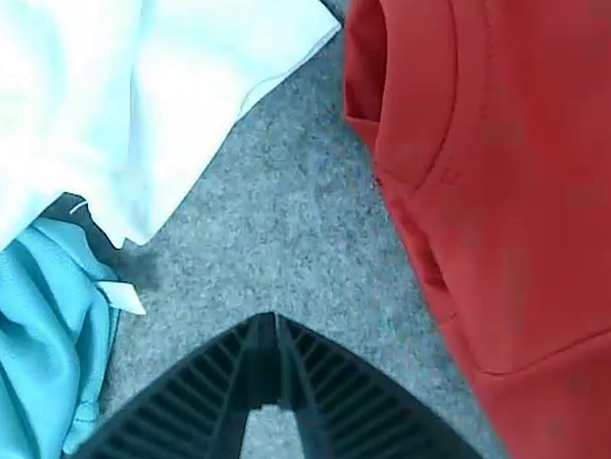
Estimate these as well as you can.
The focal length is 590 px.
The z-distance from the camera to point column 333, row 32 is 17.1 cm.
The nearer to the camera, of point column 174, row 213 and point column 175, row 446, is point column 175, row 446.
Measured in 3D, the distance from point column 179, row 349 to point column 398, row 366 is 7.3 cm.
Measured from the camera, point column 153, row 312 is 19.5 cm away.
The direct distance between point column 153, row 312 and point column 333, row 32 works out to 10.4 cm.
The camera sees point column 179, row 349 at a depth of 19.7 cm.
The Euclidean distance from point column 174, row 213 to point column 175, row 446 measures 10.5 cm.
